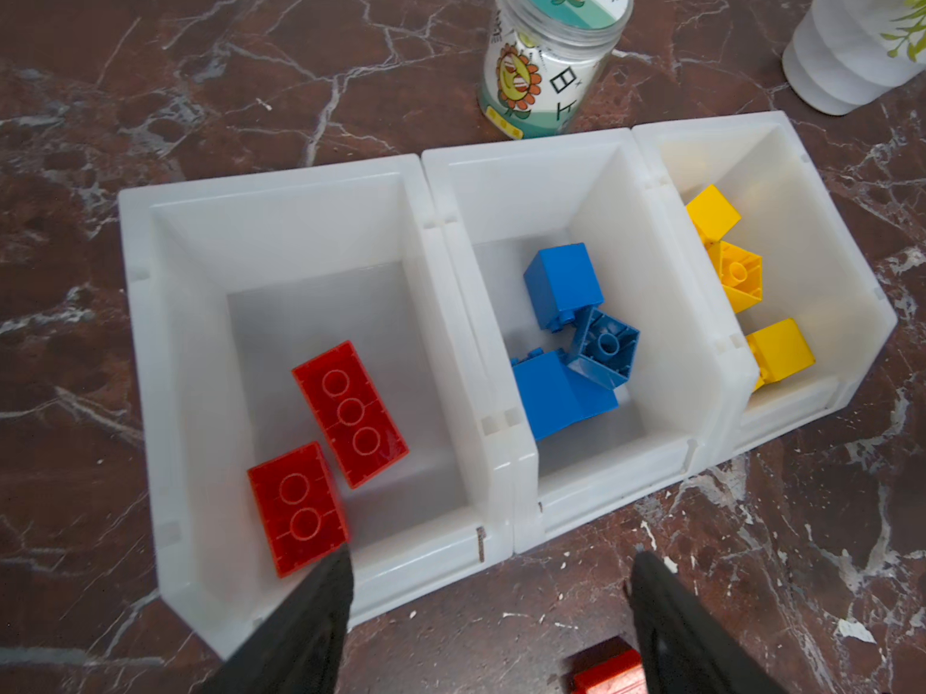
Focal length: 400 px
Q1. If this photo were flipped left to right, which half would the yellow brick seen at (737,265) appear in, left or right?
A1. left

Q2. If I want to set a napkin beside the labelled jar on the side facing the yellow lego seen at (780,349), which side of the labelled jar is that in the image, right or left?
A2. right

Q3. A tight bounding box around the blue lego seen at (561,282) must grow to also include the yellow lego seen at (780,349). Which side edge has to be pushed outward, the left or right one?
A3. right

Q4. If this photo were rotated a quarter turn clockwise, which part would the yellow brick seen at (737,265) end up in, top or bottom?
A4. bottom

